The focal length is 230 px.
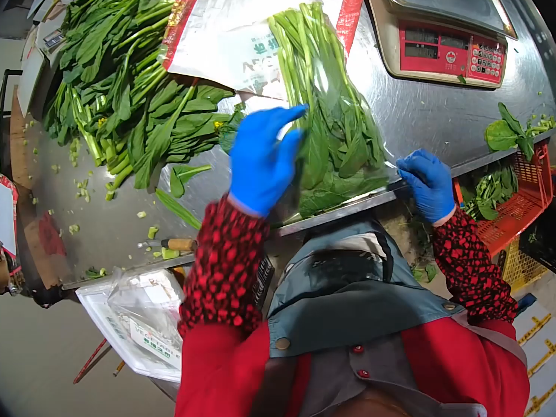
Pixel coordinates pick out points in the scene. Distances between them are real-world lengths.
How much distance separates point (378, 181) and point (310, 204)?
114mm

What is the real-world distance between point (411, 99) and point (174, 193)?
500mm

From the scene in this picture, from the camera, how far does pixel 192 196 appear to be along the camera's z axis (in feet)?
1.45

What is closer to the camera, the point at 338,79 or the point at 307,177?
the point at 338,79

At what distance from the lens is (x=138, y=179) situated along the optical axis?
1.315 feet

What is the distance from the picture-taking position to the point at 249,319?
30.1 cm

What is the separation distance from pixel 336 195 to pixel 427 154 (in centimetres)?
15.4

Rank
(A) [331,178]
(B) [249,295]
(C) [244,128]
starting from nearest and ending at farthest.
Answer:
(C) [244,128], (B) [249,295], (A) [331,178]

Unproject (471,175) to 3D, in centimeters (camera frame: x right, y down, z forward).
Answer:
(67.7, -11.0, 58.5)

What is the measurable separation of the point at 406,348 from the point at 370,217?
624 millimetres

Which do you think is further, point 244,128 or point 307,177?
point 307,177

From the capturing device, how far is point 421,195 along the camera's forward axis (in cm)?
26.7

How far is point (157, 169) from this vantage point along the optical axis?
0.43 meters

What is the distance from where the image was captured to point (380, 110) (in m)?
0.34

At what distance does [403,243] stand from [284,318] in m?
1.13

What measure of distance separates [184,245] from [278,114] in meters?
0.33

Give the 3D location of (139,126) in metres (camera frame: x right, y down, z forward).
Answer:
(-0.276, -0.159, 0.371)

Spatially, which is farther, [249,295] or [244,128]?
[249,295]

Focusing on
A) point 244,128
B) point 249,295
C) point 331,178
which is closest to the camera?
point 244,128

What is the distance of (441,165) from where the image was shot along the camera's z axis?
248mm

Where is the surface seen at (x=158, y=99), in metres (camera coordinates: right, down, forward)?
(-0.241, -0.214, 0.374)

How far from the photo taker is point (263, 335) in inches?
9.00

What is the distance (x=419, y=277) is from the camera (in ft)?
4.03
